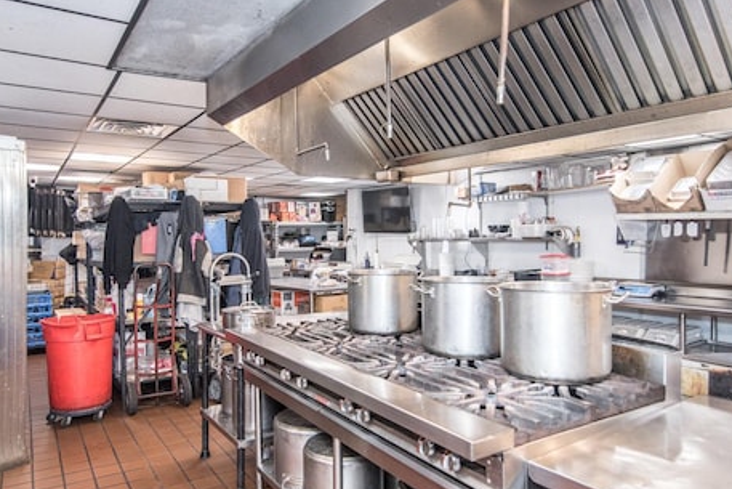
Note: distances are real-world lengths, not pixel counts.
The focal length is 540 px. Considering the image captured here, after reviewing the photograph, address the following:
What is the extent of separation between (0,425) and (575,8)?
3.89 m

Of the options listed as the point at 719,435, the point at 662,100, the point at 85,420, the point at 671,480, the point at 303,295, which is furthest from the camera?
the point at 303,295

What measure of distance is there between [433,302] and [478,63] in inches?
41.2

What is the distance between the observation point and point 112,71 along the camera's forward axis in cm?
319

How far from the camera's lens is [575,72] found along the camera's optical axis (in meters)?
2.07

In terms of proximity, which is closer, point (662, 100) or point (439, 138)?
point (662, 100)

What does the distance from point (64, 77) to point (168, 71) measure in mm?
750

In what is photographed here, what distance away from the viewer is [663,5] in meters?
1.75

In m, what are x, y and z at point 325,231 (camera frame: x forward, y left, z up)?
(11.36, 0.86, 0.27)

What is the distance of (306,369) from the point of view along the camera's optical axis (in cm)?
209

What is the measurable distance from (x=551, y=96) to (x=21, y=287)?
3.32 m

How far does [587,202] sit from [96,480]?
15.7 ft

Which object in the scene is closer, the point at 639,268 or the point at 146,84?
the point at 146,84

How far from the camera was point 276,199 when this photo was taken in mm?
12577

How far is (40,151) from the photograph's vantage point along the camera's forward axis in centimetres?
579

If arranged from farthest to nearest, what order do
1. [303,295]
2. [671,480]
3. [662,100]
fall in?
[303,295] > [662,100] > [671,480]

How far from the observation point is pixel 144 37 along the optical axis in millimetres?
2660

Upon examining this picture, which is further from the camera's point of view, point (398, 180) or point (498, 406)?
point (398, 180)

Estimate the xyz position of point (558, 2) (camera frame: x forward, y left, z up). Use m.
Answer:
(1.88, -0.66, 0.83)

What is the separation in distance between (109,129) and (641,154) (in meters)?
4.66

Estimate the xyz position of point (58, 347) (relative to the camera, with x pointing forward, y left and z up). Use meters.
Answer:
(3.97, 2.34, -0.78)

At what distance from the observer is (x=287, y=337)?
8.82 feet

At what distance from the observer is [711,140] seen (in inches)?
171
